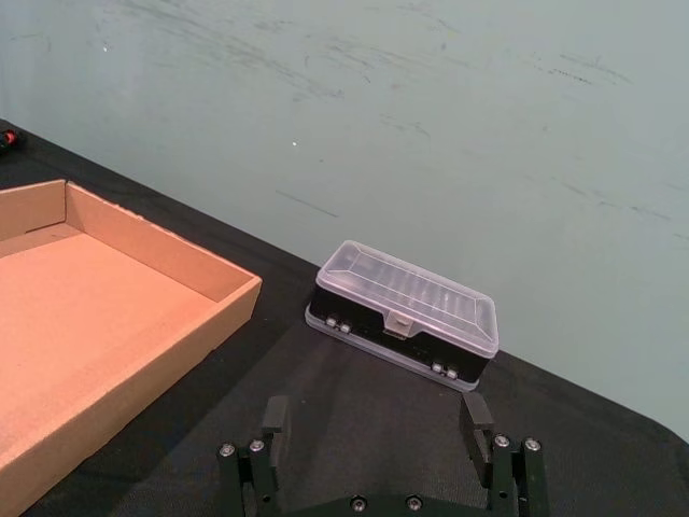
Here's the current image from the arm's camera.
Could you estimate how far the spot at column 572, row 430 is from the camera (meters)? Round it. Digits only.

0.35

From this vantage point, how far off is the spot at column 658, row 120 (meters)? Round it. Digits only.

0.53

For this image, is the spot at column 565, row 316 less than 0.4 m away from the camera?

no

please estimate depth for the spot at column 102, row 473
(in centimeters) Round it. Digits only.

21

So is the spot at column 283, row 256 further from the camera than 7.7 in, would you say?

yes

